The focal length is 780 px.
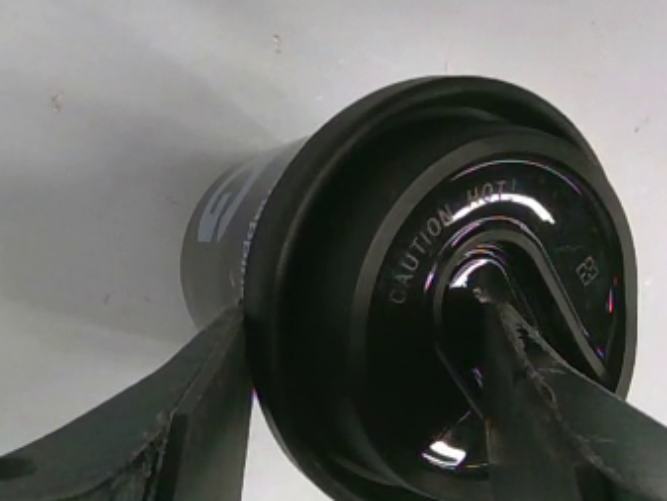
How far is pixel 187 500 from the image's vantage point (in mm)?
93

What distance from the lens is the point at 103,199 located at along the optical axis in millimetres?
218

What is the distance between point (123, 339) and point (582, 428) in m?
0.16

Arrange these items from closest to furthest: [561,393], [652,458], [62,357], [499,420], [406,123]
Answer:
1. [652,458]
2. [561,393]
3. [499,420]
4. [406,123]
5. [62,357]

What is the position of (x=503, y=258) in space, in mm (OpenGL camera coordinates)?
(32, -1, -145)

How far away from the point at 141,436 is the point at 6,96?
0.15m

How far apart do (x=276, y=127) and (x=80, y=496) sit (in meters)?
0.18

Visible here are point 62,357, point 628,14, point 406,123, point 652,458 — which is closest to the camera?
point 652,458

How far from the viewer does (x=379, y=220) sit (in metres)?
0.13

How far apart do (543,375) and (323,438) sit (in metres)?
0.05

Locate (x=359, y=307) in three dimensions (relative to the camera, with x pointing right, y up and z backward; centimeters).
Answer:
(0.5, -1.0, -13.1)

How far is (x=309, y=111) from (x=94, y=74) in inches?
2.56

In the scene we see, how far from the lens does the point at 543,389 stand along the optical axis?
3.91 inches

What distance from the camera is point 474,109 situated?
0.15 metres

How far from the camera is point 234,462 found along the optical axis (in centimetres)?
12.4

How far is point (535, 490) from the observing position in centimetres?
9.6

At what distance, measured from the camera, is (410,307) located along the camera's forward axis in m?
0.14

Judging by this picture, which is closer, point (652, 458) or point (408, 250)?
point (652, 458)

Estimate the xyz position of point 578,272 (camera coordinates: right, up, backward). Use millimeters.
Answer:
(50, -4, -154)

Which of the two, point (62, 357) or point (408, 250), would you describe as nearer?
point (408, 250)

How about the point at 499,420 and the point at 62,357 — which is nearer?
the point at 499,420

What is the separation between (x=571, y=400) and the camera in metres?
0.10

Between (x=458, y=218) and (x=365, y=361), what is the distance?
0.03m
